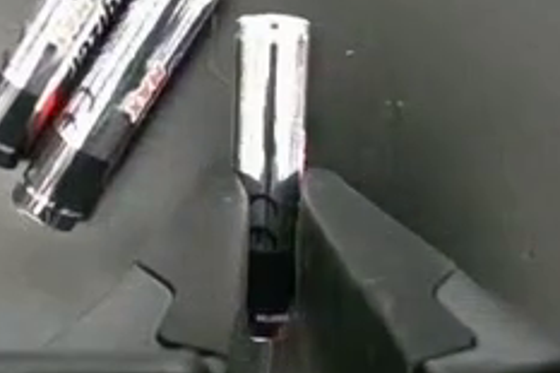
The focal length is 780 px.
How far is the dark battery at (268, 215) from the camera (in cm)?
10.6
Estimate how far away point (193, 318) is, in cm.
6.4
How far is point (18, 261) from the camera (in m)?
0.113
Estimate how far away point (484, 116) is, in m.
0.108
